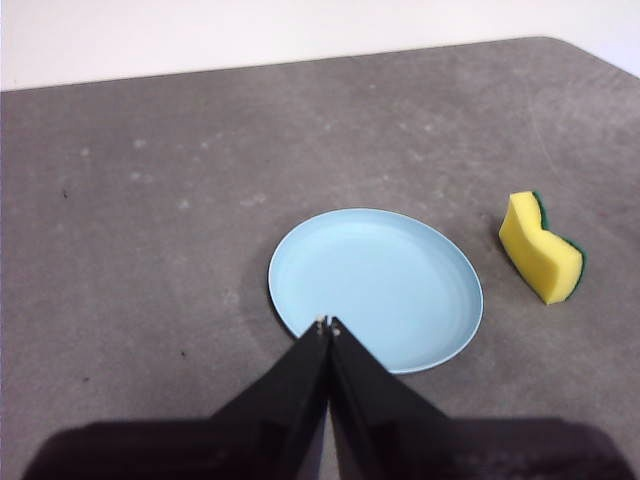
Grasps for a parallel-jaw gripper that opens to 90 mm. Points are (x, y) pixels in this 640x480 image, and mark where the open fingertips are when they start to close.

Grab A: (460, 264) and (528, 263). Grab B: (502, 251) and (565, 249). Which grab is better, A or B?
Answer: B

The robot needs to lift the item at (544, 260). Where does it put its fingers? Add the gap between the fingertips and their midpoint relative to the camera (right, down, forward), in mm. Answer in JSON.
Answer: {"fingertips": [[492, 237], [553, 226]], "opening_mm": 77, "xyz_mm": [204, -9, 476]}

